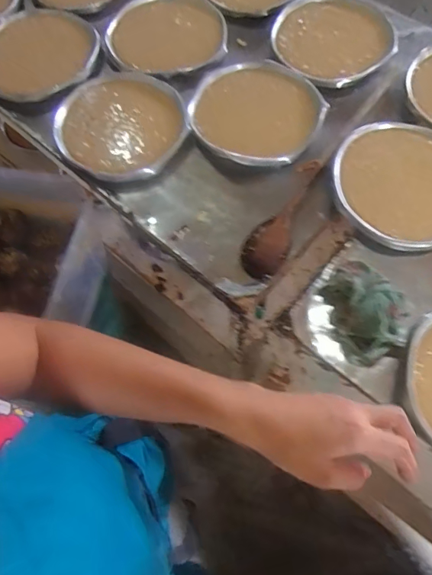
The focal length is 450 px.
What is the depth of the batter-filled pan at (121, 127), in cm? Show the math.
Edge pixels: (52, 127), (189, 127)
Real size ≈ 21.1 cm
Size in pixels = 189 - 52 = 137 px
Depth = focal length × real size / size in pixels = 450 × 21.1 / 137 = 69.3 cm
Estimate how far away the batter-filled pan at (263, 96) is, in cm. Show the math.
Edge pixels: (188, 110), (328, 110)
Real size ≈ 21.9 cm
Size in pixels = 328 - 188 = 140 px
Depth = focal length × real size / size in pixels = 450 × 21.9 / 140 = 70.4 cm
